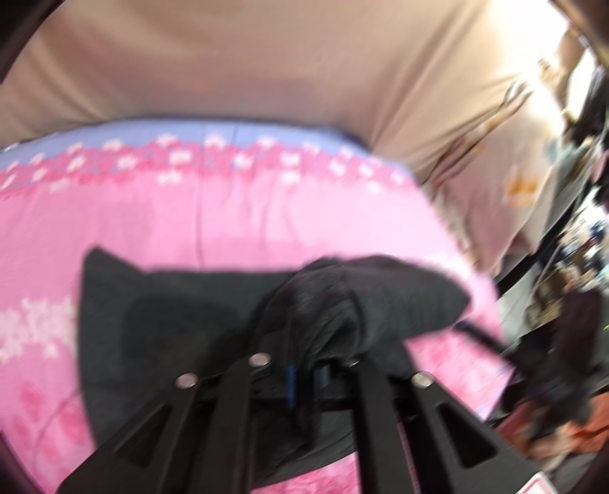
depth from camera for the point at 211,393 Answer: Around 6.4 cm.
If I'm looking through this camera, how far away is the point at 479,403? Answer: Around 23.4 cm.
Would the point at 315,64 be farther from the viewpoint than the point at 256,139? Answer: No.
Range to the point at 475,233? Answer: Around 54.7 cm.
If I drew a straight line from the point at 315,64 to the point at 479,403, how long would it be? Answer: Around 63.0 cm.
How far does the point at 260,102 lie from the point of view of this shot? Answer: Around 37.9 cm.
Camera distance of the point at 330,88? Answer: Around 38.5 cm.
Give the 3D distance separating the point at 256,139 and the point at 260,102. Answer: Around 7.9 cm.
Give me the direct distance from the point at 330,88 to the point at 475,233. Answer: Around 54.2 cm.
